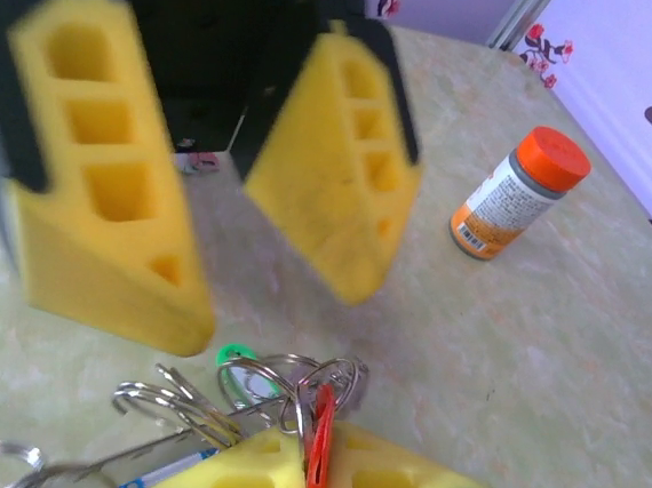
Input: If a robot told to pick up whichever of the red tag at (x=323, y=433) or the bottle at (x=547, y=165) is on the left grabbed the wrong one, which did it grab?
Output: the bottle
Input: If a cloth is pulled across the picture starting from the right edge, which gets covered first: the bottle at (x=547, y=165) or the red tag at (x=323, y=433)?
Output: the bottle
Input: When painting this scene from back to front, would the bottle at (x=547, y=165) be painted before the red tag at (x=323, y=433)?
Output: yes
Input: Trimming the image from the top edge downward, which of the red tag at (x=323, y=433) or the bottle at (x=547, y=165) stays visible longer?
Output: the red tag
